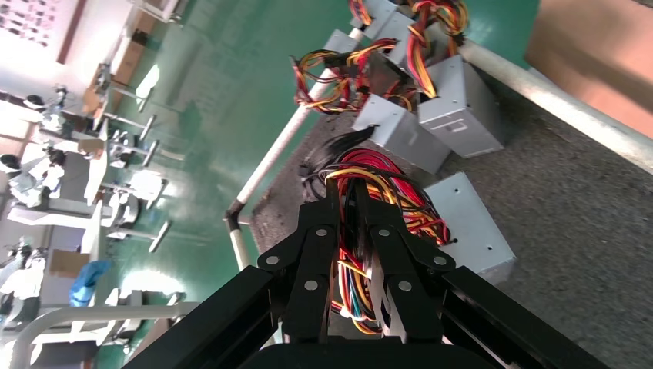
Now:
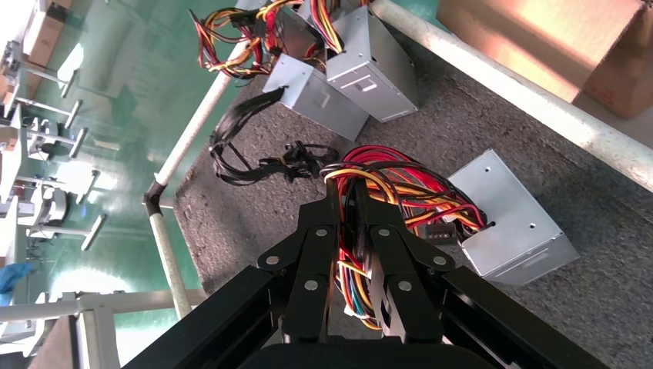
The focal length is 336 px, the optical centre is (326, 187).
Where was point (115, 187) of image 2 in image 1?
[181, 196]
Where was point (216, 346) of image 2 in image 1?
on the gripper
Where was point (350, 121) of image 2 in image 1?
[432, 155]
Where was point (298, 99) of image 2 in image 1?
[389, 138]
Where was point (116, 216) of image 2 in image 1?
[181, 222]
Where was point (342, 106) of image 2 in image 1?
[427, 143]
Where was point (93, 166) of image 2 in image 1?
[163, 175]
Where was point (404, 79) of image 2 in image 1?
[492, 119]
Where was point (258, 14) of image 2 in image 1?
[350, 57]
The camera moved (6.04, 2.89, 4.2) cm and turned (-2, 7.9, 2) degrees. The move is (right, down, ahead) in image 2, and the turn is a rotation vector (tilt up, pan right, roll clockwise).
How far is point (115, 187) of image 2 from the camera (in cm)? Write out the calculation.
In image 1: (181, 196)
Lens distortion: small
Corrected for the turn = (181, 196) rotated by (2, -7.9, -2) degrees = (123, 191)
Shift in x = 123 − 115 = 8 px, too small to triangulate
Depth by eye ≈ 354.4 cm
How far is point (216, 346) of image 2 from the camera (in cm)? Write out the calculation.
In image 1: it moves with the camera, so can't triangulate
Depth by eye ≈ 8.2 cm
